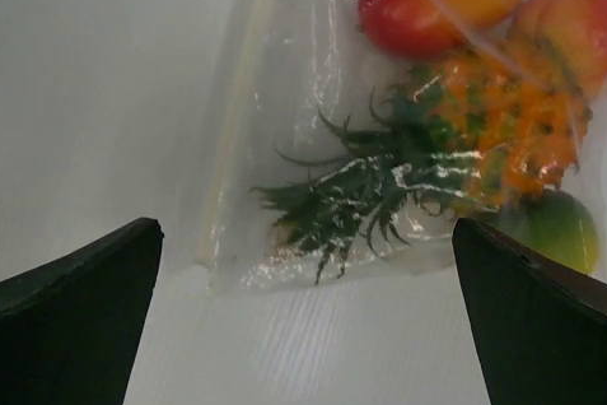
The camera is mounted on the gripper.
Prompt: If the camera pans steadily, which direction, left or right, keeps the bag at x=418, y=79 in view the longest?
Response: right

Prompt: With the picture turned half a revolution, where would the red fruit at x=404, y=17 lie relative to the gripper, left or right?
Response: left

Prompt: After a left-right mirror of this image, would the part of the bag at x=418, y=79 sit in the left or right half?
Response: left

